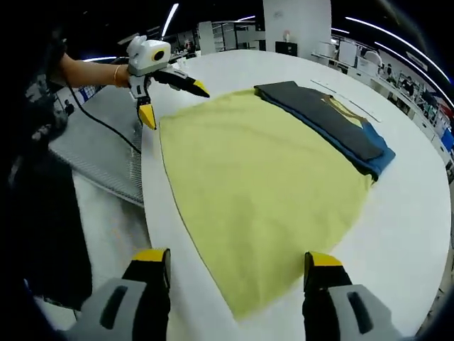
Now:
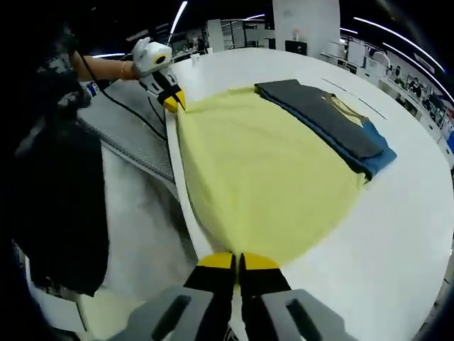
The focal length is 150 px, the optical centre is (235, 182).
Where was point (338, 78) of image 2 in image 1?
[332, 79]
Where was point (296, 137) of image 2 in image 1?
[278, 156]
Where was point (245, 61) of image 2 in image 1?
[235, 63]
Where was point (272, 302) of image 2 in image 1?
on the gripper
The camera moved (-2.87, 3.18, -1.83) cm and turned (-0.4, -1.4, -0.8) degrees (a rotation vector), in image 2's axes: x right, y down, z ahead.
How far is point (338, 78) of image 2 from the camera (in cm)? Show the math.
In image 1: (332, 79)
Lens distortion: too large to triangulate
Depth ≈ 41.6 cm
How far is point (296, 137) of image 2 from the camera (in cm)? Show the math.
In image 1: (278, 156)
Lens distortion: too large to triangulate
Depth ≈ 19.4 cm
